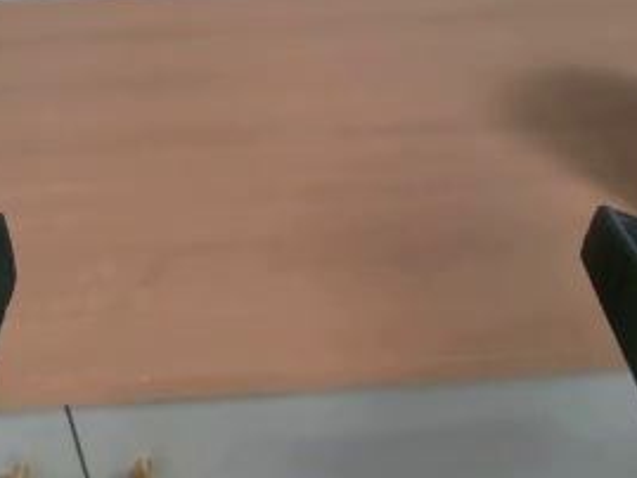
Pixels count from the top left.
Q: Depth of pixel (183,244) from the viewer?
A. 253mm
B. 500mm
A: B.
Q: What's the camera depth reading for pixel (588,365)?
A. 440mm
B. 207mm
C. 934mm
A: A.
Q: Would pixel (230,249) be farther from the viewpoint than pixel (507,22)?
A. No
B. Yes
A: A.
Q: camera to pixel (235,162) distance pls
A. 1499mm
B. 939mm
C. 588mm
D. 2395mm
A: C.
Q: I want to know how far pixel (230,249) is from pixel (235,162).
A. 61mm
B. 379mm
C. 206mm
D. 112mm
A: D.
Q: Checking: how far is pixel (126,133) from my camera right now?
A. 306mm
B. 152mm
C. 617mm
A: C.
